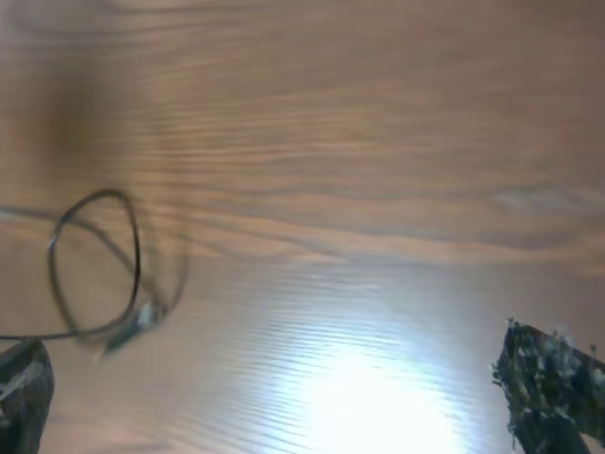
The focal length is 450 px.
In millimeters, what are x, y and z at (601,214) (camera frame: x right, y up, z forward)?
(177, 8, 280)

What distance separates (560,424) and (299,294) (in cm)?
27.6

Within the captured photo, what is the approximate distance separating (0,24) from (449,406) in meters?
0.571

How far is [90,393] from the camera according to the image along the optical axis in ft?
1.454

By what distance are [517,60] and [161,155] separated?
0.926 ft

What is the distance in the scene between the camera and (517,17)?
28.7 cm

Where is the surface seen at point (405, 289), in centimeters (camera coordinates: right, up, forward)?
(7.2, -4.3, 32.3)

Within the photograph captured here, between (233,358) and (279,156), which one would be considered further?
(233,358)

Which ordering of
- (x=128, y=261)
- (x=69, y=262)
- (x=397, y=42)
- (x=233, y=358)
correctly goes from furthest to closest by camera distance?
(x=69, y=262) → (x=128, y=261) → (x=233, y=358) → (x=397, y=42)

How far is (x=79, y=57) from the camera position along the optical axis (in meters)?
0.419

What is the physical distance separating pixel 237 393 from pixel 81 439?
0.207 metres

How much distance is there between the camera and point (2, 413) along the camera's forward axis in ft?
0.246

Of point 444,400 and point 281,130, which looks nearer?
point 444,400

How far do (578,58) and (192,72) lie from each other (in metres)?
0.277

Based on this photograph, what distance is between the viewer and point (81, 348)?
0.443 meters

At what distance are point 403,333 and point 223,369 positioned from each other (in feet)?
0.514

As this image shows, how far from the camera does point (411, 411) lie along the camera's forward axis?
1.076 feet

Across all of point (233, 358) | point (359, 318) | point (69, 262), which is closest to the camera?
point (359, 318)

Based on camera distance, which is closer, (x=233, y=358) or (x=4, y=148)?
(x=233, y=358)

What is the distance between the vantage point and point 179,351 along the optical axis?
399 millimetres

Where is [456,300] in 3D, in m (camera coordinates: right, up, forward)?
(0.103, -0.049, 0.312)

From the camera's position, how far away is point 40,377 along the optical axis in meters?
0.087

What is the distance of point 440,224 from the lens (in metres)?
0.313
